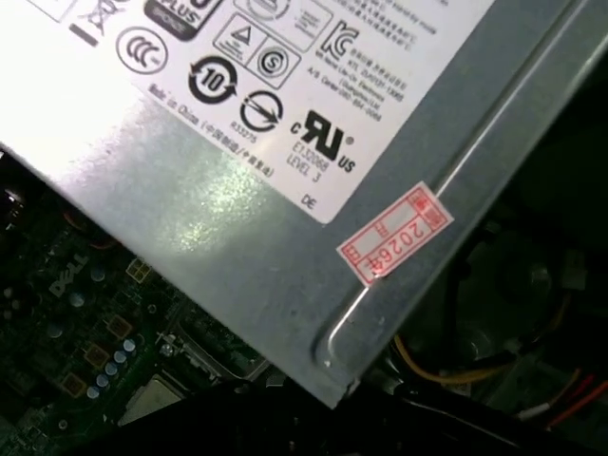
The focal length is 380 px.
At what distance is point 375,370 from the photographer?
19.0 cm

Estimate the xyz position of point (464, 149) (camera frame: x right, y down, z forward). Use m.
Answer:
(0.022, -0.012, 0.051)

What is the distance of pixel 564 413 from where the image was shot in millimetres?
144

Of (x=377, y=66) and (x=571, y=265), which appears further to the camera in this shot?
(x=571, y=265)

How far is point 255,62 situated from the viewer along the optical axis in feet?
0.172

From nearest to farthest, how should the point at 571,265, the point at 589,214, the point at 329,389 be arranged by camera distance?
the point at 329,389 → the point at 589,214 → the point at 571,265

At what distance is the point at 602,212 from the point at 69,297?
0.256m

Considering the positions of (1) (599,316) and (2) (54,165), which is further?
(1) (599,316)

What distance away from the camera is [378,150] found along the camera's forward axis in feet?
0.169

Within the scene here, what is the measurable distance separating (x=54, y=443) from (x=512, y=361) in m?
0.222

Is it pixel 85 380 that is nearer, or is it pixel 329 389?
pixel 329 389

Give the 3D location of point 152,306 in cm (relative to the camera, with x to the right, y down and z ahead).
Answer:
(-7.7, 3.7, 19.3)

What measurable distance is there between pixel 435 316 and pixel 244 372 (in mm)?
105

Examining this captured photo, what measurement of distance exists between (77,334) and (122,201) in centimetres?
17.8

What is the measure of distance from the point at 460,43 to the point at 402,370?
6.34 inches

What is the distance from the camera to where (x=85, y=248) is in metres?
0.196

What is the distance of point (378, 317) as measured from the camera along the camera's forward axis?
0.050 m

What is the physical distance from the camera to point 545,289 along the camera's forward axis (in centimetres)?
19.9

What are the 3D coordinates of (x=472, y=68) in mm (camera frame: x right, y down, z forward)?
(24, -23, 52)

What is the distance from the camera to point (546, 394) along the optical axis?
0.189 meters

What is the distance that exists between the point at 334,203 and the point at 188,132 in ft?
0.074

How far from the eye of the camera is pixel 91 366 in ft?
0.626

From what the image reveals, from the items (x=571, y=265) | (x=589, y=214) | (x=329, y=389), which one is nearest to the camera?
(x=329, y=389)
